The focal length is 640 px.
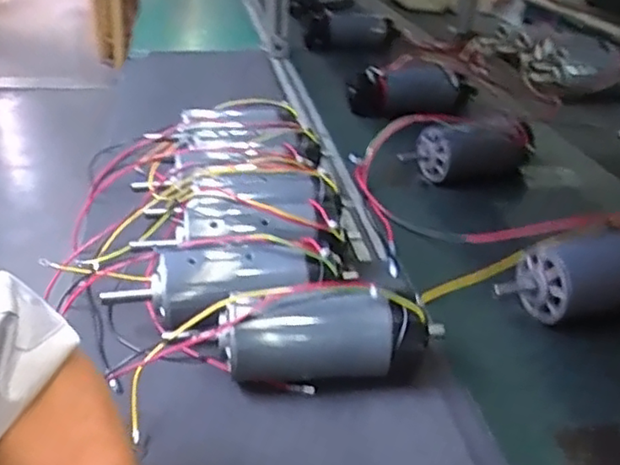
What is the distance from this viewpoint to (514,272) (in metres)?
0.682

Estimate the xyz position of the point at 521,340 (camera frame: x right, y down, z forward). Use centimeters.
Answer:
(20.9, 10.6, 62.5)

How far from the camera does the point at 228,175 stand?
76.4 centimetres

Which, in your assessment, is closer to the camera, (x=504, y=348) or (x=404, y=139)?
(x=504, y=348)

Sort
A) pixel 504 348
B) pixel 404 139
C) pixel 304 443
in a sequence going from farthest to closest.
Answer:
1. pixel 404 139
2. pixel 504 348
3. pixel 304 443

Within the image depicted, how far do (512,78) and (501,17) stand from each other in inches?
31.79

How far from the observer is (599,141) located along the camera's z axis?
1125 mm

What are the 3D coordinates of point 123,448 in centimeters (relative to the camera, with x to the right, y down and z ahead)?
(-9.6, 11.1, 32.6)

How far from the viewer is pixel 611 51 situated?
1526 millimetres

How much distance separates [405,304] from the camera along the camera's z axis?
1.739 feet

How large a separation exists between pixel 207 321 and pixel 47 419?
22.2 centimetres

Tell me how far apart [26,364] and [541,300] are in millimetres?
490

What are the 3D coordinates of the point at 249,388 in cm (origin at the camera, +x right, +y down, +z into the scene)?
(-5.1, 13.3, 54.0)

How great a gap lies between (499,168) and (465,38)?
727mm

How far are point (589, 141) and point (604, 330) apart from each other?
586 millimetres

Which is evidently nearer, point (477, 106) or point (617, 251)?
point (617, 251)

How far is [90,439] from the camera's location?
1.050 ft

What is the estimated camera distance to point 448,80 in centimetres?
119.7

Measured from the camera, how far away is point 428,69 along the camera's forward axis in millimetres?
1169

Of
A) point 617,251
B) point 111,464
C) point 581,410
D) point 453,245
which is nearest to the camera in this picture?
point 111,464

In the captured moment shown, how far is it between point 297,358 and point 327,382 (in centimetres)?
3.4

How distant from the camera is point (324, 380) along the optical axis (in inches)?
21.39

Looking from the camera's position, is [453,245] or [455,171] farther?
[455,171]
